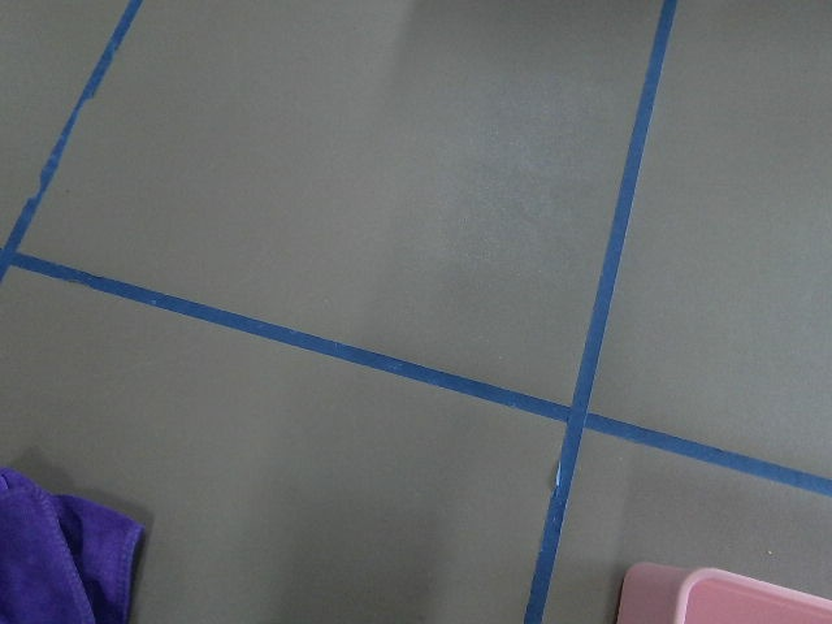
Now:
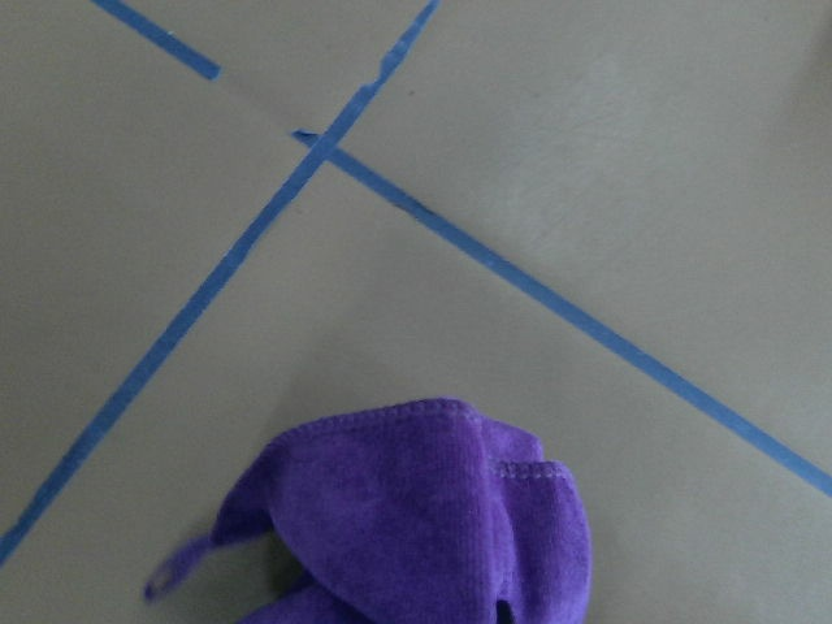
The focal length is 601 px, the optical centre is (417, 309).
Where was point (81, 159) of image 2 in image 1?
out of view
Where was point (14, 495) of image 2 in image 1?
out of view
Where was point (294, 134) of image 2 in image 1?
out of view
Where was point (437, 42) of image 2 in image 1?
[82, 144]
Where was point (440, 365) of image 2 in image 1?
[128, 395]
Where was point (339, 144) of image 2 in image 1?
[18, 250]
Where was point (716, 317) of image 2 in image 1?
[354, 282]
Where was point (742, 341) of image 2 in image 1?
[381, 294]
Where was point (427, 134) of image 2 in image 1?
[86, 218]
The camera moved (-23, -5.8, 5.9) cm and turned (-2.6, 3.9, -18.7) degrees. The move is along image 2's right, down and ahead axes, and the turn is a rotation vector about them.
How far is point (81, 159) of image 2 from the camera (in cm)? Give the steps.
In image 1: out of view, so can't triangulate
Depth ≈ 31.4 cm
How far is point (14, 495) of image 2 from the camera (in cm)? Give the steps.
In image 1: out of view, so can't triangulate
Depth ≈ 28.0 cm
